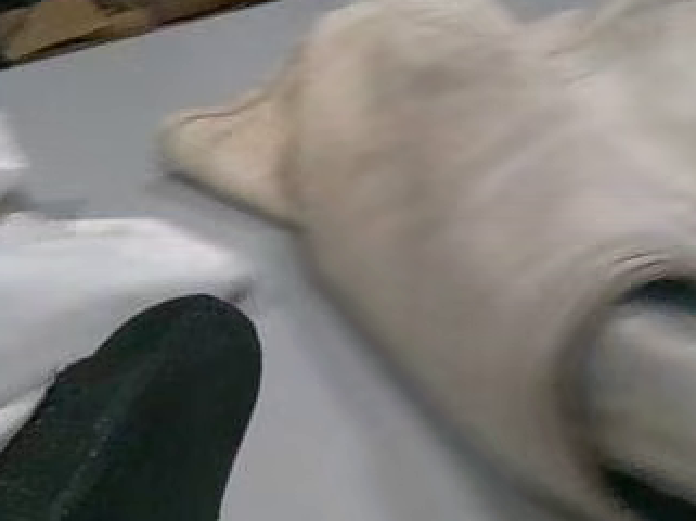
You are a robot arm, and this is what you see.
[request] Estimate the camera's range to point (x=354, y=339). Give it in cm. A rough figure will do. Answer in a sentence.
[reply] Point (x=354, y=339) has a depth from the camera of 31 centimetres.
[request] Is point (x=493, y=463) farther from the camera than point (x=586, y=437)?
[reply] Yes.
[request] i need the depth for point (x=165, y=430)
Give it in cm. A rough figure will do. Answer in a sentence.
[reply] The distance between the lens and point (x=165, y=430) is 8 centimetres.
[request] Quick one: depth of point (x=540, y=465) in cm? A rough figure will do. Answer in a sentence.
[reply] The camera sees point (x=540, y=465) at a depth of 20 centimetres.
